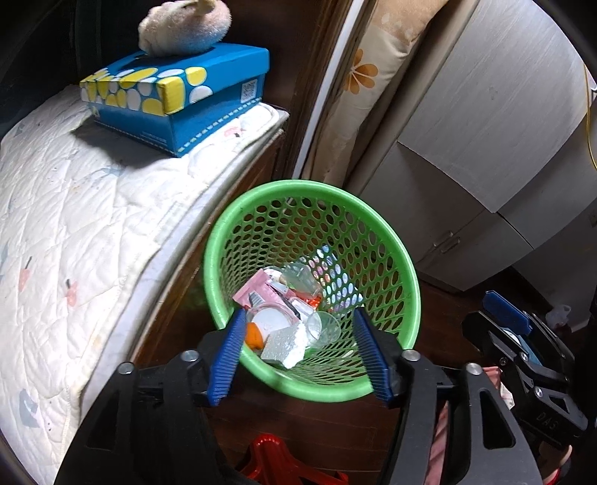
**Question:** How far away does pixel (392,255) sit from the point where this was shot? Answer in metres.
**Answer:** Around 0.318 m.

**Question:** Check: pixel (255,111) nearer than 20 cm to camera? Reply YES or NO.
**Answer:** NO.

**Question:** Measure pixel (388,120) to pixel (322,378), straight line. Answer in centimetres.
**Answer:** Around 68.5 cm.

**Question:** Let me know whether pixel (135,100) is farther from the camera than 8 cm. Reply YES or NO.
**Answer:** YES.

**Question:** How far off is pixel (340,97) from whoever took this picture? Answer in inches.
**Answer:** Around 20.1 in.

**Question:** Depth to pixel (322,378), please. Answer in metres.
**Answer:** Around 0.248 m.

